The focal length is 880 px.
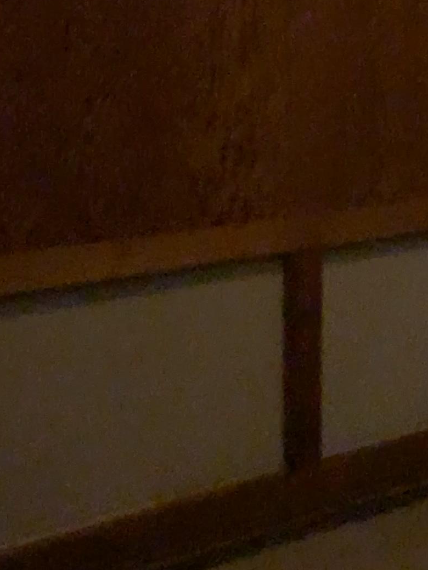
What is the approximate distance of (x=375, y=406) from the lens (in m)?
2.71

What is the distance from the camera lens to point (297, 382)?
254 cm

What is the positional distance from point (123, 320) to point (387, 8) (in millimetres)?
1102

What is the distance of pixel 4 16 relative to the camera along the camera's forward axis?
1922mm

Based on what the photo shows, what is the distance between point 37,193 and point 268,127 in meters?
0.63

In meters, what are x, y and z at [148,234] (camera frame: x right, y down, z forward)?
(-0.16, -0.13, 2.22)

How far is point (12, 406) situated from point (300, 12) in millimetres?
1239

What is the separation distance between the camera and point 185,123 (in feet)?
7.15

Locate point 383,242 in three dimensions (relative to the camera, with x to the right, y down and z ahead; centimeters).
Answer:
(50, -12, 256)

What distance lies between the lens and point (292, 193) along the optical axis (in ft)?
7.78

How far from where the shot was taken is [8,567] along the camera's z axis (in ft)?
7.51

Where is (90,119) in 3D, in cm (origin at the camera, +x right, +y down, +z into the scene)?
(-29, -39, 207)

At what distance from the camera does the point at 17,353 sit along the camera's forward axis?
2174 mm

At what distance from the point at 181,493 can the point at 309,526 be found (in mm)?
430

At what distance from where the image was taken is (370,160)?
8.06ft

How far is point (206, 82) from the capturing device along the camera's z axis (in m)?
2.18
